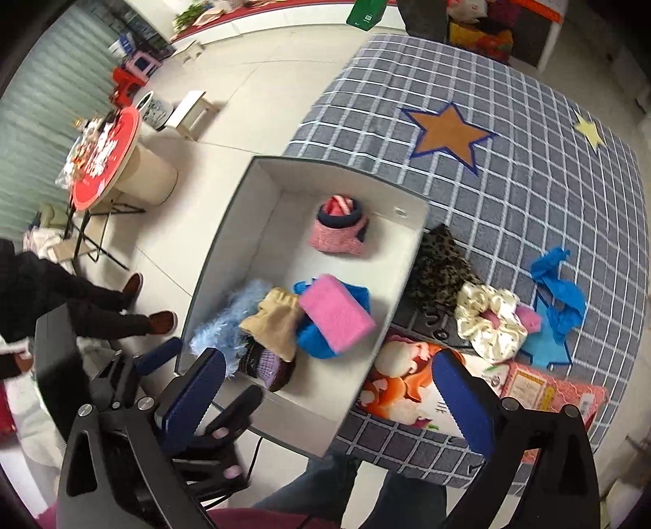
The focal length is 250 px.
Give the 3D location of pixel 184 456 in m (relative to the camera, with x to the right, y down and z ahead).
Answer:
(-0.084, 0.104, 0.101)

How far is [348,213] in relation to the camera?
28.1 centimetres

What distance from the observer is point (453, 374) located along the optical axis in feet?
0.279

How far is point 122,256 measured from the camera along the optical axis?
4.048 feet

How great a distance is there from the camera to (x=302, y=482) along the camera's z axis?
34.0 cm

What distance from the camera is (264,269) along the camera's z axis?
33.7 cm

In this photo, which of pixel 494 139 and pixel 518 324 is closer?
pixel 518 324

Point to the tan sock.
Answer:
(274, 318)

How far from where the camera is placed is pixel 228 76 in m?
1.247

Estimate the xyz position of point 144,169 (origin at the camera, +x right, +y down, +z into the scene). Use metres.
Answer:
(-0.943, -0.557, 0.945)

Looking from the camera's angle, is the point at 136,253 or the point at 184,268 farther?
the point at 136,253

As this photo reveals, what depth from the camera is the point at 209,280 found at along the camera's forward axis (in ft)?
0.869

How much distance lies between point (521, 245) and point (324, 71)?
4.525 feet

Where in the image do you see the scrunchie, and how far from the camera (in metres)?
(490,322), 0.225 metres

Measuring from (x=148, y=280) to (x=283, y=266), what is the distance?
122.5 cm

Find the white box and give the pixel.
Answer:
[228,228]

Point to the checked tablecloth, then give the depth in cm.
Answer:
(529, 171), 26.8 cm

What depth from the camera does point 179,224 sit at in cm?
111.0

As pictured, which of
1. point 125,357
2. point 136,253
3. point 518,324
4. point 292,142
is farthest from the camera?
point 136,253

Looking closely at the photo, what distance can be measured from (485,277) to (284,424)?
303mm

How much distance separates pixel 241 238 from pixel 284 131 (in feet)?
3.215
